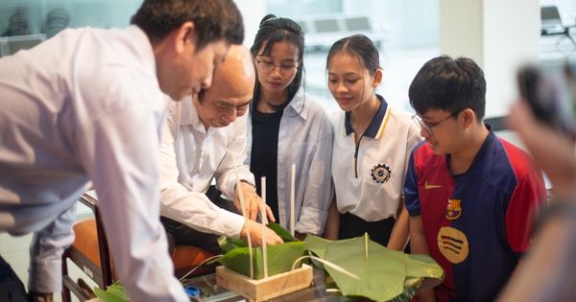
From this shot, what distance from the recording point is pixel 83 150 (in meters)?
1.00

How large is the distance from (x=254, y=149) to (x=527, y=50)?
3.76 m

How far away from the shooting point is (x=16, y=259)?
12.9 feet

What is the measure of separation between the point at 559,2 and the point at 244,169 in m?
6.75

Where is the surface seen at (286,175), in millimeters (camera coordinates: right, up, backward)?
(-6, -108, -2467)

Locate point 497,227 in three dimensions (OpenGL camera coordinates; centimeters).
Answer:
(66, -24, -179)

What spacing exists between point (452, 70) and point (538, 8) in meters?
3.98

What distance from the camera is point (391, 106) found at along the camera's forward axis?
2.33m

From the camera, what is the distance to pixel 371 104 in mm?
2277

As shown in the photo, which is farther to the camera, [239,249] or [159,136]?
[239,249]

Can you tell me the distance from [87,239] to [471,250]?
165 centimetres

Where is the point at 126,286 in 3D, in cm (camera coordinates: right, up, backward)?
(-29, -24, -101)

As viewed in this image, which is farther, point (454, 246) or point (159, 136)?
point (454, 246)

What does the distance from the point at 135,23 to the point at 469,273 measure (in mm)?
1309

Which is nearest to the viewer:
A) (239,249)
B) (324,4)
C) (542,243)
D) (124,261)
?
(542,243)

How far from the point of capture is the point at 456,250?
1.87m

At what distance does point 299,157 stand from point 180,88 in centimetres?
131

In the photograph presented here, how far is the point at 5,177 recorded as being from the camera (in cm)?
109

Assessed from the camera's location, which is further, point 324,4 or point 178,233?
point 324,4

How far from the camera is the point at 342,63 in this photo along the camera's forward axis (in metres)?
2.20

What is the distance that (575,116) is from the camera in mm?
617

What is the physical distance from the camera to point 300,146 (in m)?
2.44

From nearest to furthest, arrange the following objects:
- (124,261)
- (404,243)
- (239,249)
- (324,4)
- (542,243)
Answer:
(542,243), (124,261), (239,249), (404,243), (324,4)
